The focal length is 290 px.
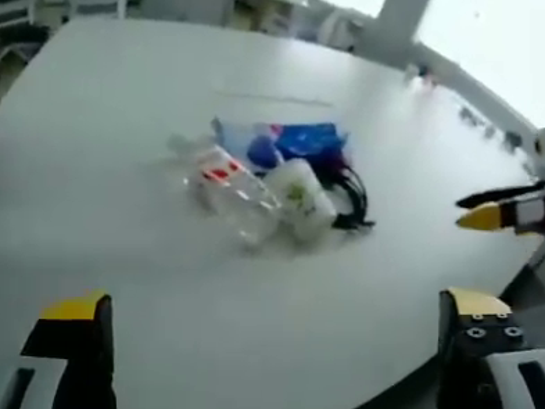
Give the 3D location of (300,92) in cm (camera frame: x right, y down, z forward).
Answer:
(7.1, -28.0, 69.9)

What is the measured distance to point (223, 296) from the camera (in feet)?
0.917

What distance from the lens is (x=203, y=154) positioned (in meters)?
0.331

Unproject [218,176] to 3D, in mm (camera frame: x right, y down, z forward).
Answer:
(-60, -30, 322)

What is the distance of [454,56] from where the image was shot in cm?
210.0

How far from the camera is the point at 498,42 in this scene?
5.431ft

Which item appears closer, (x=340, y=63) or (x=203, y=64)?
(x=203, y=64)

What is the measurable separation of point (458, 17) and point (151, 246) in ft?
9.972

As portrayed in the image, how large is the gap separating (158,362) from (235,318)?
8.5 cm

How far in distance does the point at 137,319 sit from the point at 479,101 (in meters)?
2.768

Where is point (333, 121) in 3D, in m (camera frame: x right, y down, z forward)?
(0.138, -0.185, 0.633)

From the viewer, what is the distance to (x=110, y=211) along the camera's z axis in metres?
0.300

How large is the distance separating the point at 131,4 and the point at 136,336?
11.222ft

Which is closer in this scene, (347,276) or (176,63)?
(347,276)

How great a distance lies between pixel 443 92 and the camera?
1524 millimetres

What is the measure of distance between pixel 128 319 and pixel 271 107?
1.611 feet

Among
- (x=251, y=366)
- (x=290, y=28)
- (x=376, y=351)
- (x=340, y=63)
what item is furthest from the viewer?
(x=290, y=28)

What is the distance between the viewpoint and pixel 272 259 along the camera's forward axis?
0.329 meters

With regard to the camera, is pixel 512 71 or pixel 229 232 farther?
pixel 512 71

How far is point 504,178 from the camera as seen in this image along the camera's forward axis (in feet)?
2.695

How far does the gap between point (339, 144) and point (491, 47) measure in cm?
251.3

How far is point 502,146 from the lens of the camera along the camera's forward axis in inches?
46.31

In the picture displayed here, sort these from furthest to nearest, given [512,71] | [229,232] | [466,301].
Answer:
[512,71], [229,232], [466,301]
